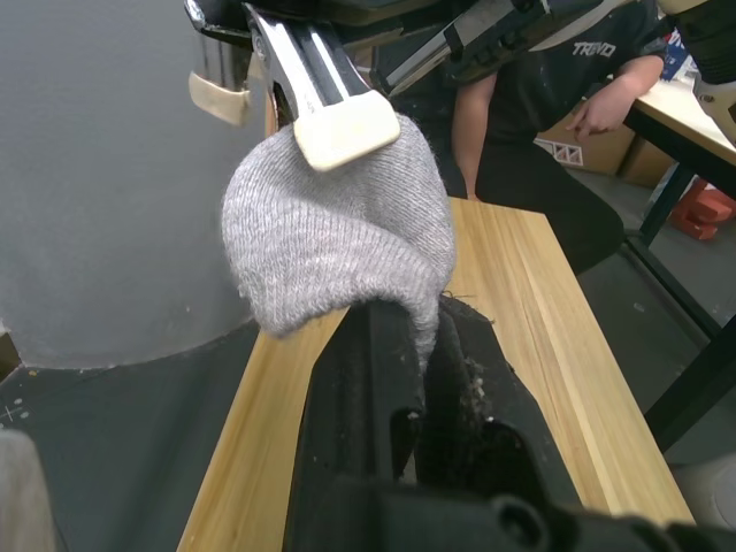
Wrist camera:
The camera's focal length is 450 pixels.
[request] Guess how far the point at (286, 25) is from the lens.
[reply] 0.102 m or so.
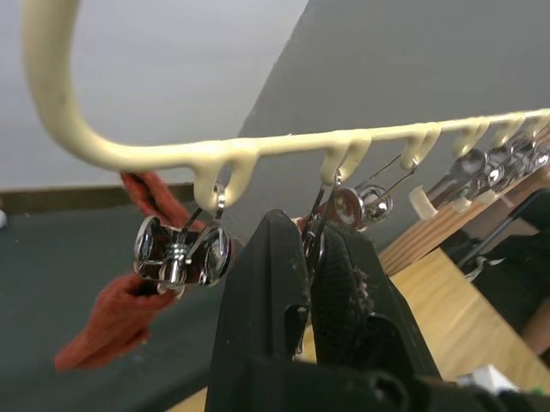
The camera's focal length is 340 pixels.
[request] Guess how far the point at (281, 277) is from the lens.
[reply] 0.068 m or so.
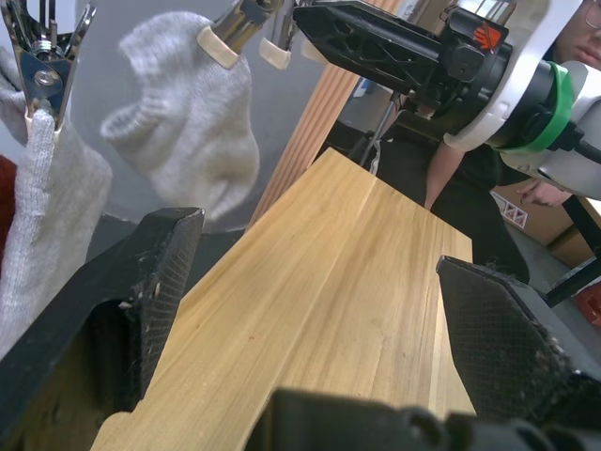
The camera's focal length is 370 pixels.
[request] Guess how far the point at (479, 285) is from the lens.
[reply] 0.088 m or so.
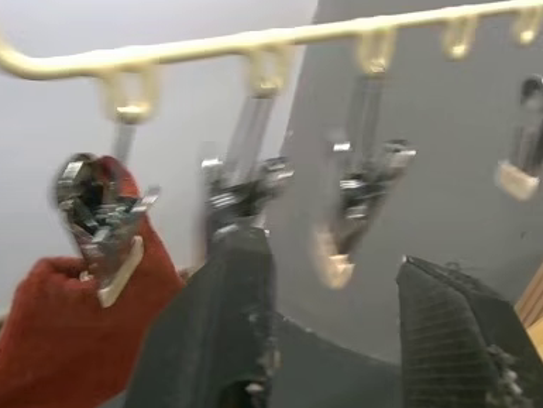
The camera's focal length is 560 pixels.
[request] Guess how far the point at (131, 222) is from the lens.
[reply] 0.167 m or so.
